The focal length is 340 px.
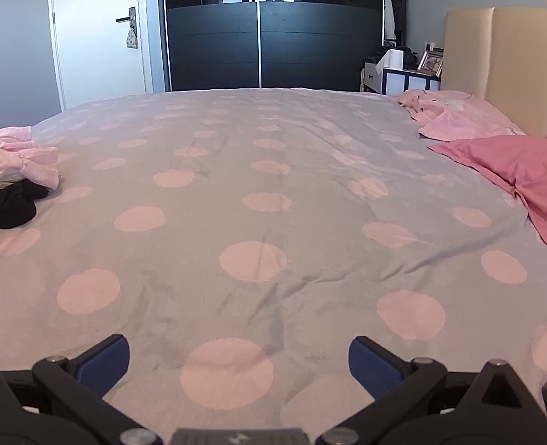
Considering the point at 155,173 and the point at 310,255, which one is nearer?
the point at 310,255

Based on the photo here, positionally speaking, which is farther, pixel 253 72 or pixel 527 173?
pixel 253 72

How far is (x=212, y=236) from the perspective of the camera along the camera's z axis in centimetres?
41.1

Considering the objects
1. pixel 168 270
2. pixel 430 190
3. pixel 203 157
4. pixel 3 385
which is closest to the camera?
pixel 3 385

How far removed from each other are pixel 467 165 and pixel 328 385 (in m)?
0.677

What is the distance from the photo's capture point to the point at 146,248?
38.3 centimetres

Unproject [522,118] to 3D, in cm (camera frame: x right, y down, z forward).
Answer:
(87.4, -38.3, 94.0)

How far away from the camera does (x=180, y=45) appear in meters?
2.246

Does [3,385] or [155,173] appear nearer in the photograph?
[3,385]

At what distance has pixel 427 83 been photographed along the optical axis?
1635 millimetres

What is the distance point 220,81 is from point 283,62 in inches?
18.91

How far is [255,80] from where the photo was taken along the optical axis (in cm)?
237.6

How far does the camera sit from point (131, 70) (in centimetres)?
227.5

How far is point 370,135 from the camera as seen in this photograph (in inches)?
34.00

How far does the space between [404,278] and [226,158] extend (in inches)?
17.02

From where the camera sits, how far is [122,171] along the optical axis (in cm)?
60.7

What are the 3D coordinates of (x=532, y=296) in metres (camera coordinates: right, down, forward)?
(0.318, 0.078, 0.325)

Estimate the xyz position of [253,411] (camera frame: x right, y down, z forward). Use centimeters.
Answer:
(-1.2, 13.1, 21.5)

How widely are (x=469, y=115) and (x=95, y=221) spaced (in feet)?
3.694

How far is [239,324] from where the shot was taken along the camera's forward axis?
28.9 centimetres

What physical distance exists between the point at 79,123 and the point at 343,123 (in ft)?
2.941

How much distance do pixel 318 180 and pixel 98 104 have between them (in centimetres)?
134.9

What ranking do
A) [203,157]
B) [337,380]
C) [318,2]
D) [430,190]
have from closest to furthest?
1. [337,380]
2. [430,190]
3. [203,157]
4. [318,2]
